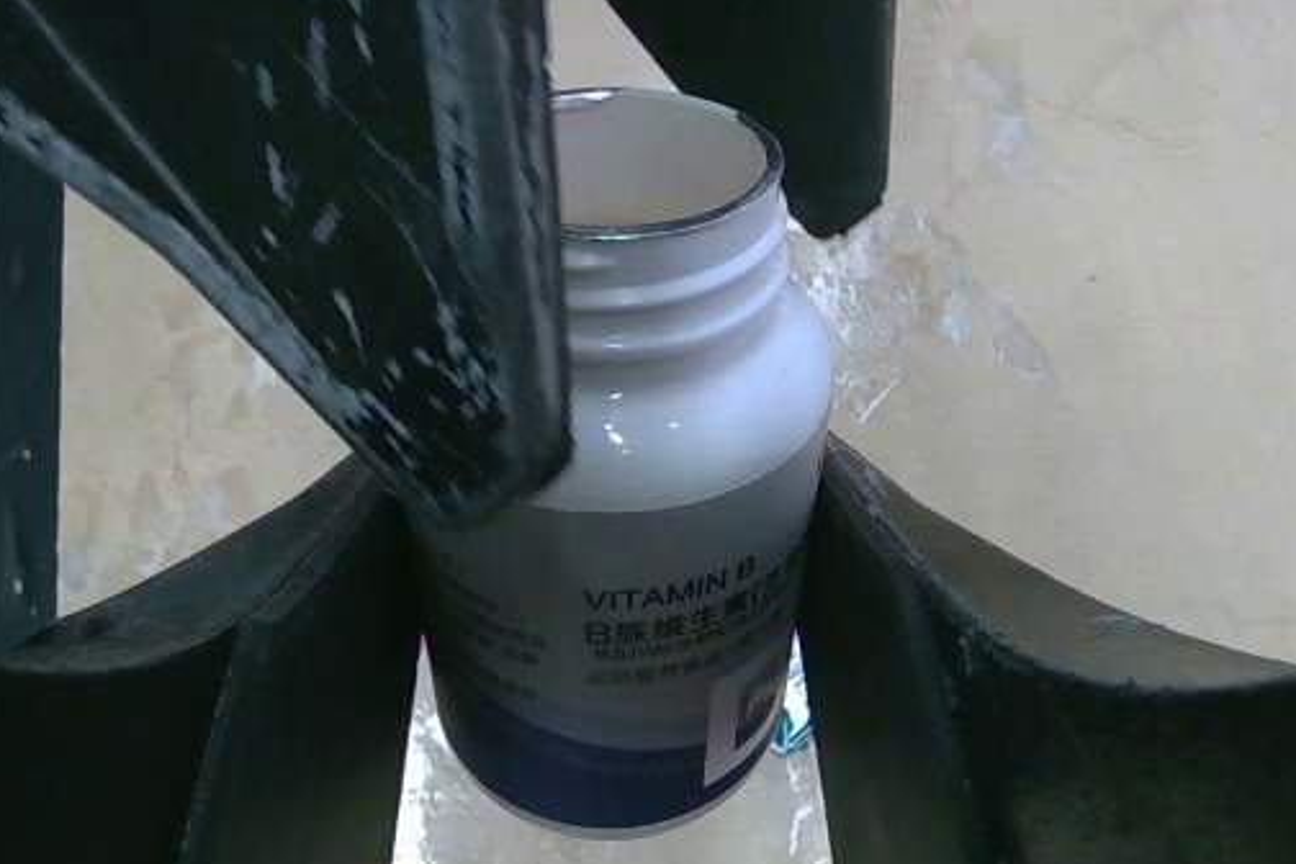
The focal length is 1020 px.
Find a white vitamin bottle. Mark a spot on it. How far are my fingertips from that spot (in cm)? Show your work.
Where the fingertips would meet: at (612, 443), depth ~ 14.9 cm
White vitamin bottle: at (610, 628), depth ~ 10.6 cm
Forward = object depth - fingertip depth = 10.6 - 14.9 = -4.3 cm
Right of the fingertips ~ 0.0 cm
Down from the fingertips ~ 1.4 cm
Distance = sqrt(forward**2 + right**2 + down**2) = sqrt((-4.3)**2 + 0.0**2 + 1.4**2) = 4.5 cm
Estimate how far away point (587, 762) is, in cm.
11.3
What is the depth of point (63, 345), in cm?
35.4
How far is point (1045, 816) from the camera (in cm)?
6.3
